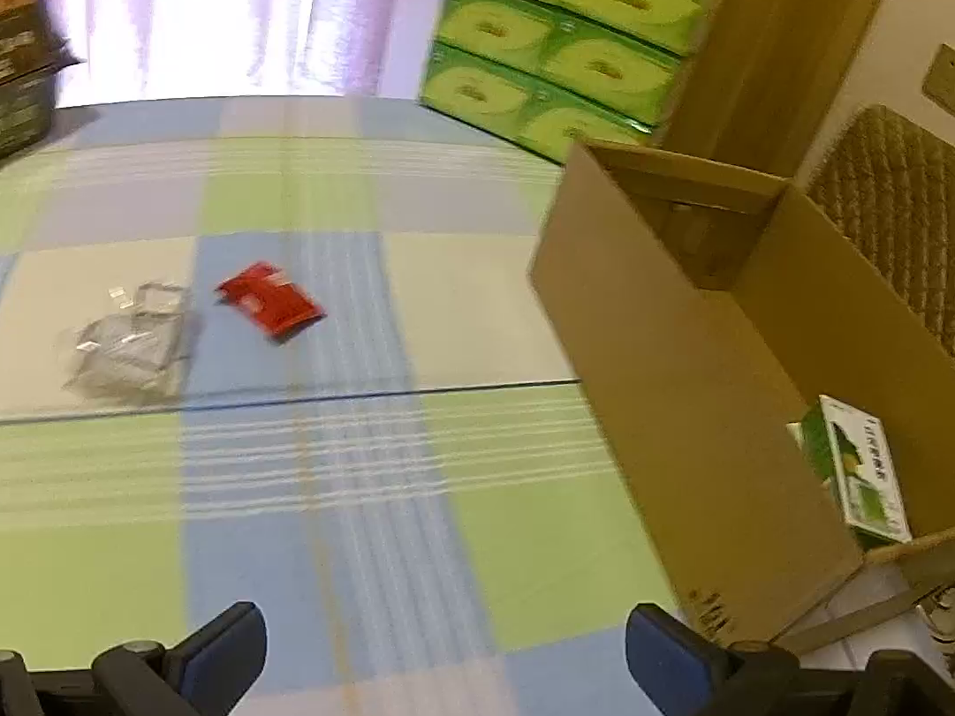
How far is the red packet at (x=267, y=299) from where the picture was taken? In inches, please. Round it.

About 16 inches.

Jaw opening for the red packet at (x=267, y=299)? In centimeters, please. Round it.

Best guess: 4 centimeters.

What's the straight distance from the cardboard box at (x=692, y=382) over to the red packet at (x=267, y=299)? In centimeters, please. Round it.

They're about 26 centimeters apart.

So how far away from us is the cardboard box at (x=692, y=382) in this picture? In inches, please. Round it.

It's roughly 12 inches from the lens.

